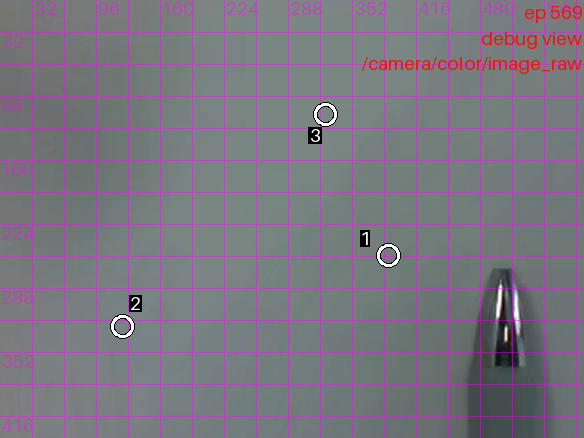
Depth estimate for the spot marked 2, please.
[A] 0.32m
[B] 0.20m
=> [B] 0.20m
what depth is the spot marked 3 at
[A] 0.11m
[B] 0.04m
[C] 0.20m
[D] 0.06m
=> [C] 0.20m
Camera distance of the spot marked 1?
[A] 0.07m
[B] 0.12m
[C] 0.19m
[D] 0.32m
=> [C] 0.19m
